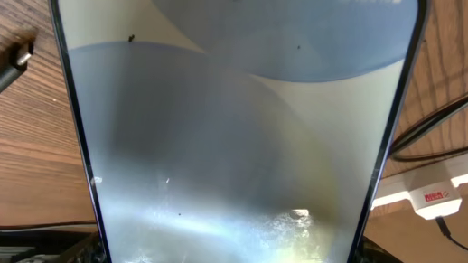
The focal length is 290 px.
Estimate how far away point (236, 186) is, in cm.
7.6
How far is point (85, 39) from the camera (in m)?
0.063
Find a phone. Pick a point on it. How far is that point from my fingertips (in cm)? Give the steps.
Where the fingertips would meet: pixel (231, 248), depth ≈ 9.5 cm
Phone: pixel (238, 77), depth ≈ 6.5 cm
Forward = object depth − fingertip depth = 6.5 − 9.5 = -3.0 cm
Right of the fingertips ≈ 0.2 cm
Down from the fingertips ≈ -4.9 cm
Straight-line distance = √(forward² + right² + down²) = √((-3.0)² + 0.2² + (-4.9)²) = 5.7 cm
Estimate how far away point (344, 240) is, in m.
0.081
